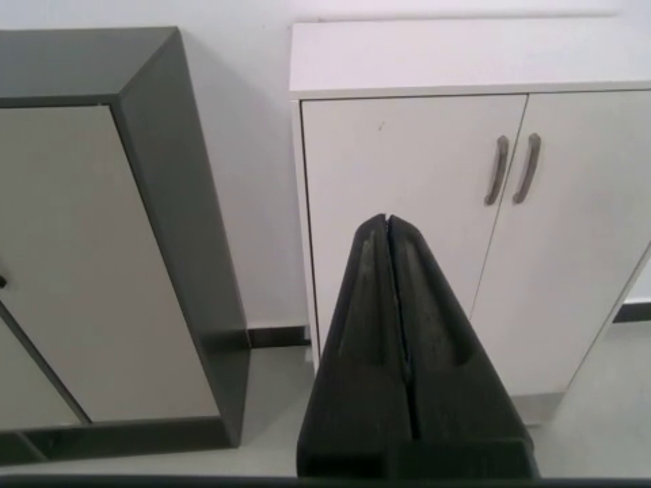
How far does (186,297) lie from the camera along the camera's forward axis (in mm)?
716

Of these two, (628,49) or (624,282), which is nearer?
(628,49)

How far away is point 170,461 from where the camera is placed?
1002 mm

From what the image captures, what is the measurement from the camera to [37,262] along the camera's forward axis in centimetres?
64.4

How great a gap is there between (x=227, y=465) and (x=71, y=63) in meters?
0.823

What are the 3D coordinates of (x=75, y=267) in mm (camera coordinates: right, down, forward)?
(-357, 34, 652)

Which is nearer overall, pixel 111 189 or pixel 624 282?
pixel 111 189

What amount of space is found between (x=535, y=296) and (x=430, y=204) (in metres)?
0.299

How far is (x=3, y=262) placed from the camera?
2.105ft

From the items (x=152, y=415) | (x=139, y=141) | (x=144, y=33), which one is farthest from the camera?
(x=152, y=415)

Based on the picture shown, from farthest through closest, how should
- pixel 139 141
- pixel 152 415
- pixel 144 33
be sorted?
pixel 152 415, pixel 144 33, pixel 139 141

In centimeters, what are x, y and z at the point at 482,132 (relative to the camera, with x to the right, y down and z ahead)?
(20.1, -14.3, 55.4)

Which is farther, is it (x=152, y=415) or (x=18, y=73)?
(x=152, y=415)

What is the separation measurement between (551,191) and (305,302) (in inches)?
26.13

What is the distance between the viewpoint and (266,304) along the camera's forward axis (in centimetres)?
113.5

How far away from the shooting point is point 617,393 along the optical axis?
1.080 metres

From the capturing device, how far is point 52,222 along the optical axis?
0.603m

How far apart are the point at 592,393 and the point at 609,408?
0.050m

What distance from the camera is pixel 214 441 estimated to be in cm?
101.4

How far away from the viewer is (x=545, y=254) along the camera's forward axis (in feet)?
2.287

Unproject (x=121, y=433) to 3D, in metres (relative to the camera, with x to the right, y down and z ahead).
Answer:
(-0.461, 0.430, 1.021)

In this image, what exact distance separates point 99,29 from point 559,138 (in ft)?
2.326

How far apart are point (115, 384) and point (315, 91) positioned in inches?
25.91
